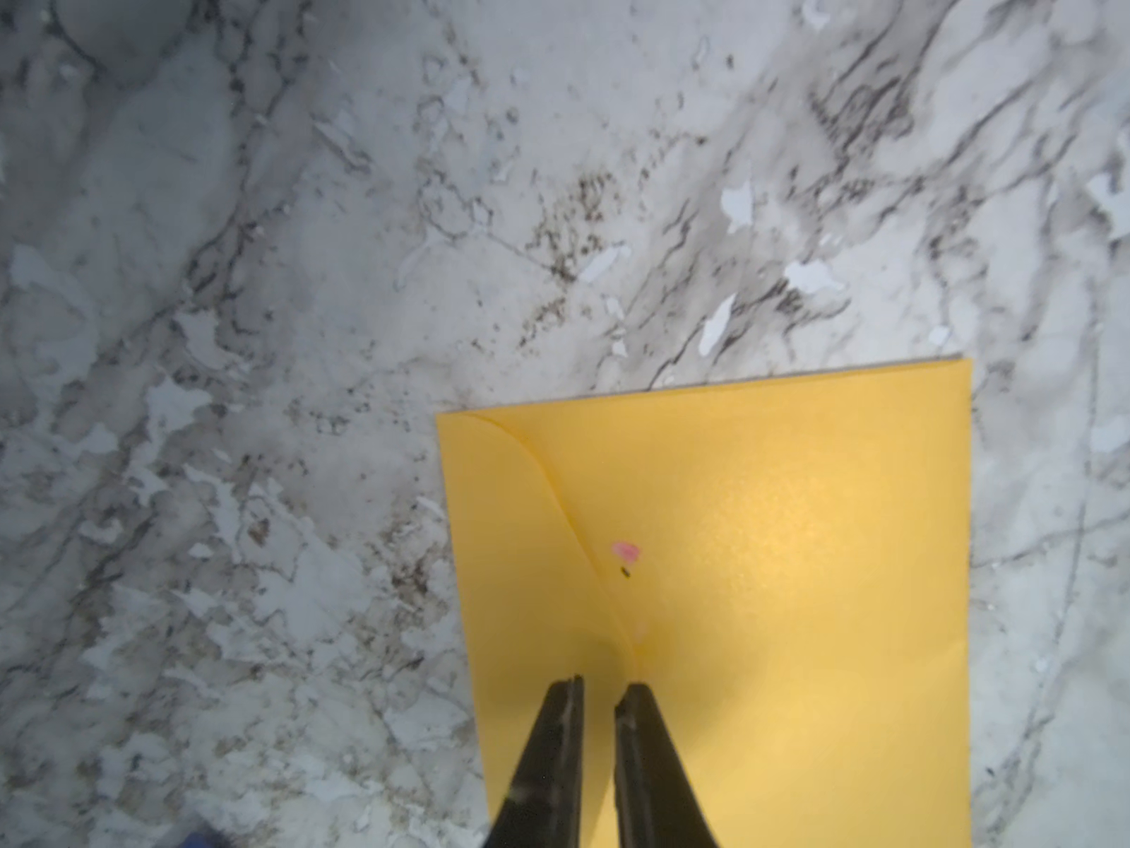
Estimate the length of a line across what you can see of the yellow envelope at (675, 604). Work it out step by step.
True size ~ 10.7 cm
Edges: (461, 604), (967, 604)
Size in the image = 967 - 461 = 506 px
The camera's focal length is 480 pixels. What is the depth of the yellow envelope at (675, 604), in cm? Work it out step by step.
Depth = focal length * true size / size in the image = 480 * 10.7 / 506 = 10.2 cm
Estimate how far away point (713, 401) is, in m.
0.095
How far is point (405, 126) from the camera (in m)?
0.091
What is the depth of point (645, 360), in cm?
9.6
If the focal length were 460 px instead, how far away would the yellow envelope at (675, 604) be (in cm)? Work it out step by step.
Depth = focal length * true size / size in the image = 460 * 10.7 / 506 = 9.7 cm
